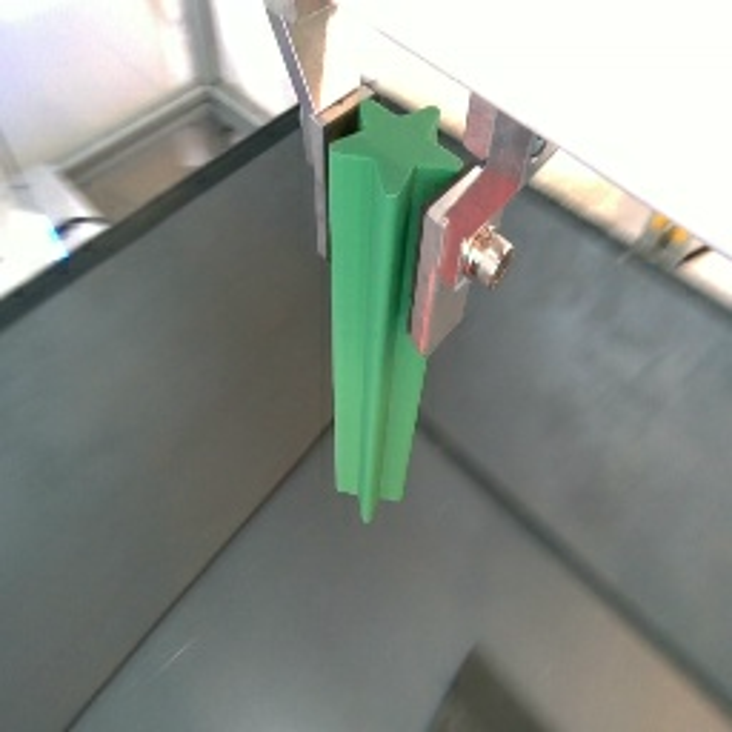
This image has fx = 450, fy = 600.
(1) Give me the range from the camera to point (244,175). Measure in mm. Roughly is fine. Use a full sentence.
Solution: The distance between the lens and point (244,175) is 415 mm.
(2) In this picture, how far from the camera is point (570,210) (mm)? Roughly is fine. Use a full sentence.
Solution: Along the camera's viewing axis, point (570,210) is 416 mm out.
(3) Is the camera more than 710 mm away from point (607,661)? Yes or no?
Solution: No
